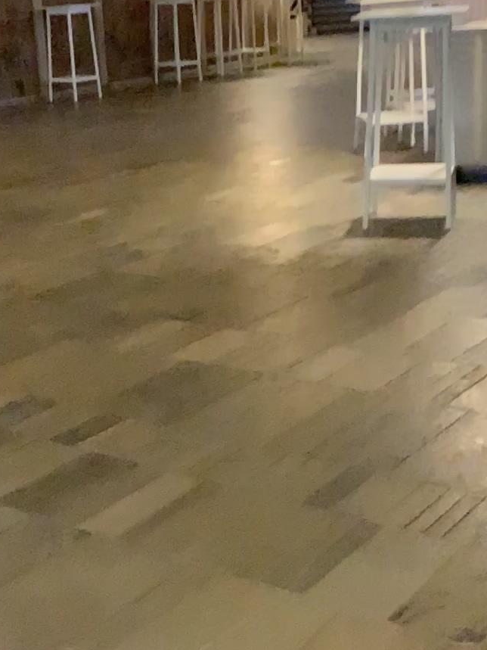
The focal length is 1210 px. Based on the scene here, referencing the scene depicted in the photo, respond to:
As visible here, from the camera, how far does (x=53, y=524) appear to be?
338 cm

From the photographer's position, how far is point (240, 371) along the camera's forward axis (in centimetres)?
461

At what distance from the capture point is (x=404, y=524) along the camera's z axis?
3.33 m

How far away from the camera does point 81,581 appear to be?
307 cm

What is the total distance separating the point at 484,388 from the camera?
433cm

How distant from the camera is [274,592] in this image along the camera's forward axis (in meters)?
3.00

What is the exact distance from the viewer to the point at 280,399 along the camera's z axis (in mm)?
4307

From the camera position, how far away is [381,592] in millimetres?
2977
